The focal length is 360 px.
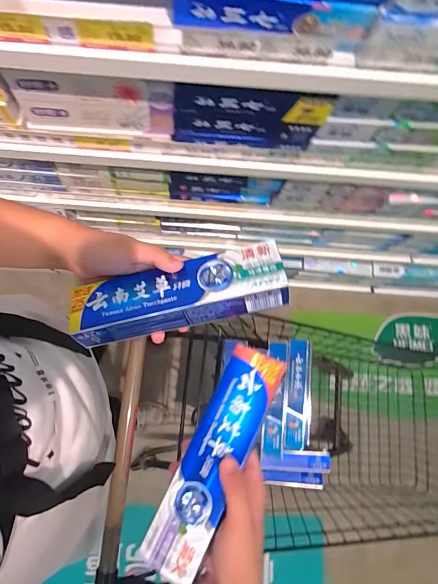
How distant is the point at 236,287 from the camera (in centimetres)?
35.3

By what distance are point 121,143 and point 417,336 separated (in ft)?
4.581

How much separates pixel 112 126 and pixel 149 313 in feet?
1.327

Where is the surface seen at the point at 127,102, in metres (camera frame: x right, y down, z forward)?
(-0.144, -0.293, 0.546)

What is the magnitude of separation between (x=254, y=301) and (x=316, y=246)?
2.749 ft

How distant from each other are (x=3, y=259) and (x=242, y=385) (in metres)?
0.289

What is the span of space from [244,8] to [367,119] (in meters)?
0.266

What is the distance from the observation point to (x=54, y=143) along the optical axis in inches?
24.64

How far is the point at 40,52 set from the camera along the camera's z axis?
0.429m

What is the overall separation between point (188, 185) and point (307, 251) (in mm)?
533

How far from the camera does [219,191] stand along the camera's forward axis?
0.814m

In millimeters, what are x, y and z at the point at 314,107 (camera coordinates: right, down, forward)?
(132, -270, 547)

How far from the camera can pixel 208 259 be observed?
37.3cm

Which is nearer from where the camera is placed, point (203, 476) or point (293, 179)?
point (203, 476)

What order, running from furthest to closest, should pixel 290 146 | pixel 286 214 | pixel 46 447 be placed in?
1. pixel 286 214
2. pixel 290 146
3. pixel 46 447

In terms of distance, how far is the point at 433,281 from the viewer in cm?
134.8

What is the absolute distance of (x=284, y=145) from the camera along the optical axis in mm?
645

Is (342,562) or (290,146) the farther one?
(342,562)

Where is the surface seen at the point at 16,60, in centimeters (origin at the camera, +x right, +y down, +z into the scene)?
(-25.9, -29.4, 43.5)

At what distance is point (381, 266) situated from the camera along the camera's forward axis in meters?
1.260

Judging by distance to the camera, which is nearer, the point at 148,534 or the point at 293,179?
the point at 148,534

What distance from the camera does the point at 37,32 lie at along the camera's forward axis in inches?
16.28

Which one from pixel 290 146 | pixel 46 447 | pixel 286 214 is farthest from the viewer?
pixel 286 214
